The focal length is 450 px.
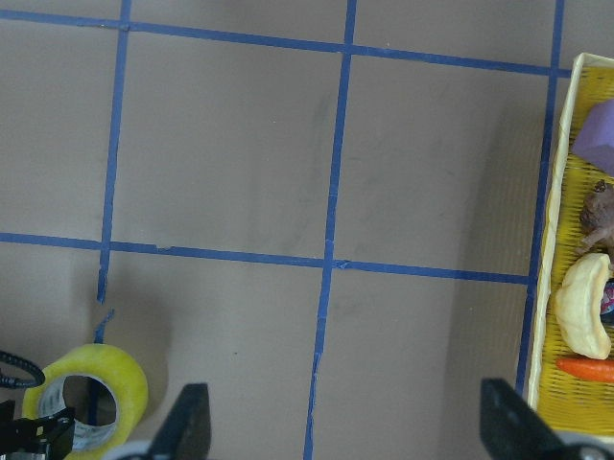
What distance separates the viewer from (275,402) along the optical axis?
500 millimetres

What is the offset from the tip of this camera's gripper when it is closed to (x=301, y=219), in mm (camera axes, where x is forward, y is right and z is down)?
(330, -19, -71)

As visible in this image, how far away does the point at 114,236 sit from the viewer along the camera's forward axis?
0.483 m

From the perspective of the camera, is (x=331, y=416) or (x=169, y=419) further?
(x=331, y=416)

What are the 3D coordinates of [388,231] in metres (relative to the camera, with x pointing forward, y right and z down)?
(0.495, 0.089, 0.000)

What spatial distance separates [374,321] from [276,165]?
20.5 cm

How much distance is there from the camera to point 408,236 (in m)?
0.497

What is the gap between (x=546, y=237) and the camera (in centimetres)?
43.9

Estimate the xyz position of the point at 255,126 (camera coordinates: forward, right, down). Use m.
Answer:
(0.483, -0.057, -0.115)

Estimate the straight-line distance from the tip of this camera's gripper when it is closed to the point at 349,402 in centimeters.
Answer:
37.0

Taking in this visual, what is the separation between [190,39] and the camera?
47.6 cm

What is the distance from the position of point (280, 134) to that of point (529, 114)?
10.93 inches

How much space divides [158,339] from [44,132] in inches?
10.02

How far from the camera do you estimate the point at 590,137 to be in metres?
0.461

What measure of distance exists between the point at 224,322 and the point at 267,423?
0.407 feet

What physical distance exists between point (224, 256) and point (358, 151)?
0.186 m

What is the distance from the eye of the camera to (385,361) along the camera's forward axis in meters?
0.503

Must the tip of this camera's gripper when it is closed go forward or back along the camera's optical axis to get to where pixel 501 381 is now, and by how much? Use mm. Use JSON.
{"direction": "back", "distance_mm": 19}

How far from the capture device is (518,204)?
0.500m

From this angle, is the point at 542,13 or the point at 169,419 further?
the point at 542,13

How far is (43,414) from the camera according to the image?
0.450 meters

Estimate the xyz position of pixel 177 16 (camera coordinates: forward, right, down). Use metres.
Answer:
(0.475, -0.140, -0.230)

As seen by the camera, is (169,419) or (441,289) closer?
(169,419)

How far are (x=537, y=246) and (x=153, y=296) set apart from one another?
0.433 meters

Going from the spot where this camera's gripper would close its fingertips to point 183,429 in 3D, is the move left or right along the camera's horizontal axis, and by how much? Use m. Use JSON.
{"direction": "left", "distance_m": 0.045}
